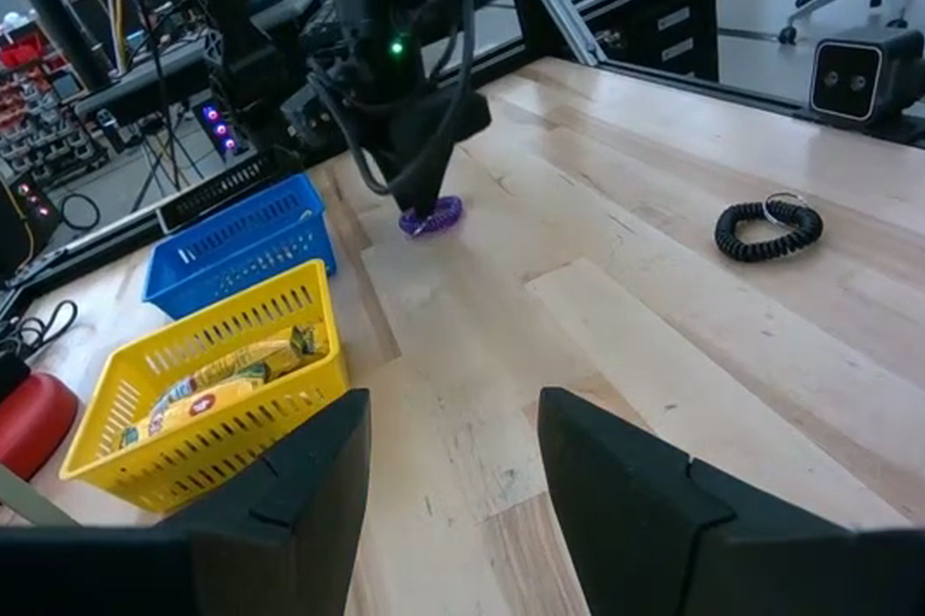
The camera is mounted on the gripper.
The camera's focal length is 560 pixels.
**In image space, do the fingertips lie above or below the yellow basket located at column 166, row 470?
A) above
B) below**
A

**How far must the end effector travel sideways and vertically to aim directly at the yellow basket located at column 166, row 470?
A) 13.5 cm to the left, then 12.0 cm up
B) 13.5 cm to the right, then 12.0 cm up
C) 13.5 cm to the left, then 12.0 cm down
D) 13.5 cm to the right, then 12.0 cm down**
C

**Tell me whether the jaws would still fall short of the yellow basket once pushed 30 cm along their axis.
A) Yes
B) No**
B

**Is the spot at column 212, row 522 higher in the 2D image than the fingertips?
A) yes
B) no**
B

